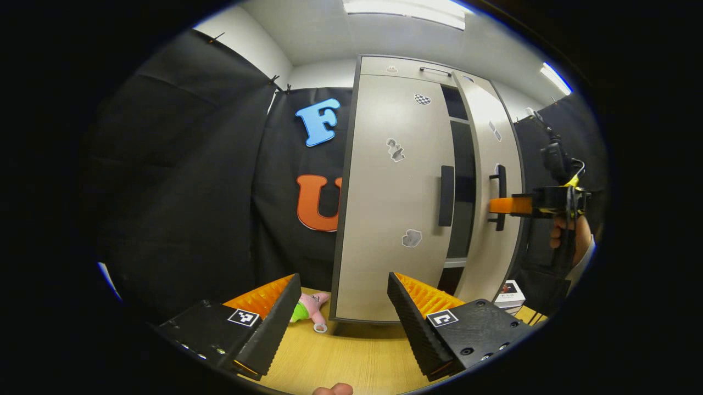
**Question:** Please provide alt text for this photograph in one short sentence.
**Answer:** A fisheye view shows gripper jaws facing a pale cabinet with one door ajar, beside colourful letters on a black backdrop.

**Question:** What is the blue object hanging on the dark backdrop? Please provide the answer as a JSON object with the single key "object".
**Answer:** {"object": "letter F"}

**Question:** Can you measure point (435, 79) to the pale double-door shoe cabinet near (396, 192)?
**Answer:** ~41.7 cm

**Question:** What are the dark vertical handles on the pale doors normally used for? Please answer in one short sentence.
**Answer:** They are normally used for pulling the doors open and pushing them closed.

